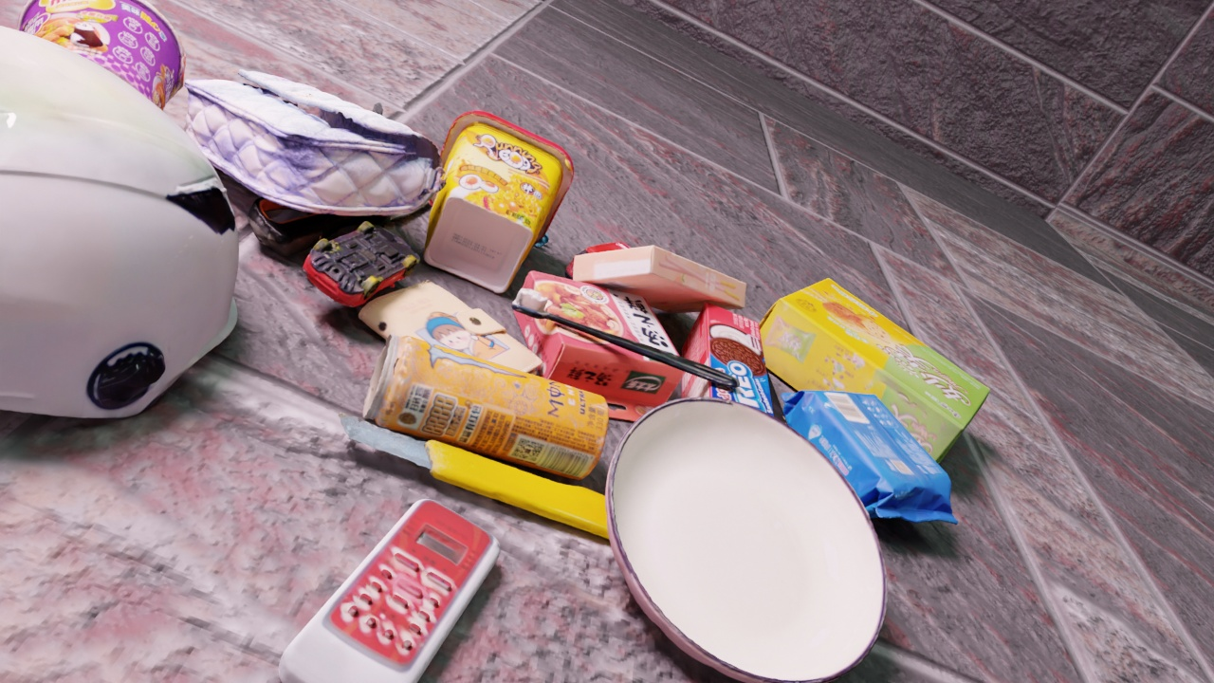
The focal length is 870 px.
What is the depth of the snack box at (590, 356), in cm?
69.4
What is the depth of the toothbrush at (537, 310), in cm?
64.6
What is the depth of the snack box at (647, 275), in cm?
77.9
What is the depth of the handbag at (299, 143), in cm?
68.4
